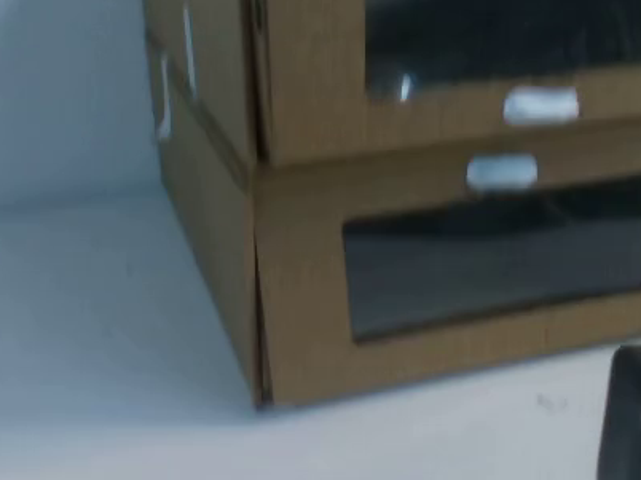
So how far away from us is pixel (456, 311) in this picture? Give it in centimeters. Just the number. 53.1
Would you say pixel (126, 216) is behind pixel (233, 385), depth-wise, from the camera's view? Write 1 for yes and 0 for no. 1
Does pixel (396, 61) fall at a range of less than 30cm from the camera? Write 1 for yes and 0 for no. 0
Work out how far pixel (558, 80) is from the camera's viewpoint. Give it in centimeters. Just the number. 47.2
